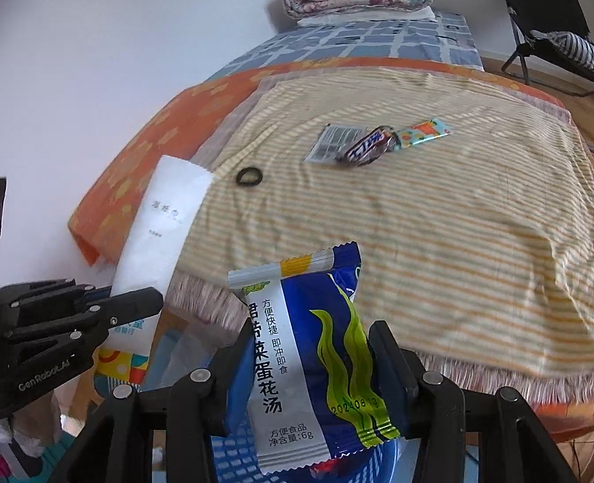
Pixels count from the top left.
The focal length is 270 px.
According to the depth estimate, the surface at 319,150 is 34.1 cm from the camera.
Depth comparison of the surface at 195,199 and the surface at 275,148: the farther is the surface at 275,148.
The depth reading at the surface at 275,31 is 118.3 cm.
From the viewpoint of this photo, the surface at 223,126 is 47.9 cm away.
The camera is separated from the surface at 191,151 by 48.3 cm.
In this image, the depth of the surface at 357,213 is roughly 26.8 cm.
